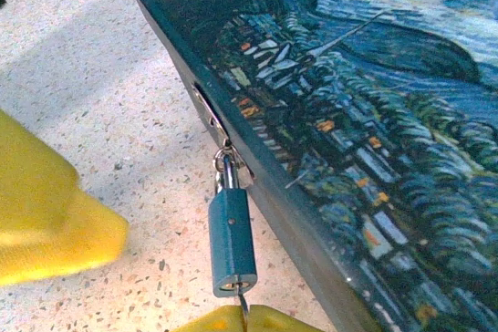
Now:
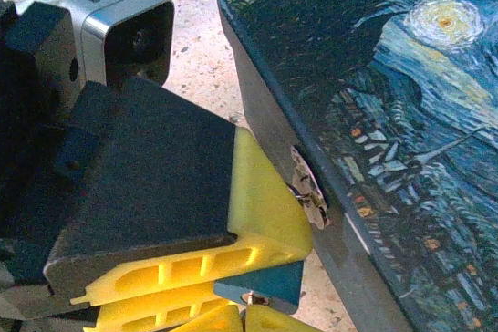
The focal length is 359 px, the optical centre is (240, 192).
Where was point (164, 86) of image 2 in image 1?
[64, 150]
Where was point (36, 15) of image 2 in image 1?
moved
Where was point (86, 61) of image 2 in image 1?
out of view
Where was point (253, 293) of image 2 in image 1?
moved
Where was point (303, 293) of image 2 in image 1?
out of view
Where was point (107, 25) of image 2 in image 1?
out of view
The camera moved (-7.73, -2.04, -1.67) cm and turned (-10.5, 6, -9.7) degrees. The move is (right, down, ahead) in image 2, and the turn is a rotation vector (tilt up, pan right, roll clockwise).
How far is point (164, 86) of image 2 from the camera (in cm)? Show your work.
In image 1: (64, 150)
Lens distortion: small
Without the rotation = (64, 150) rotated by (10.5, -6, 9.7) degrees = (21, 40)
Disparity in x = 21 − 164 = -143 px
Pixels from centre = 21 − 240 = -219 px
Depth = (focal length × move right − pixels from centre × move ahead) ÷ disparity = (359 × (-7.73) − (-219) × (-1.67)) ÷ (-143) = (-2775.07 − 365.73) ÷ (-143) = -3140.8 ÷ (-143) = 22.0 cm
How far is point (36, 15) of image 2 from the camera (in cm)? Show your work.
In image 1: it moved, so can't triangulate
Depth by eye ≈ 8.8 cm
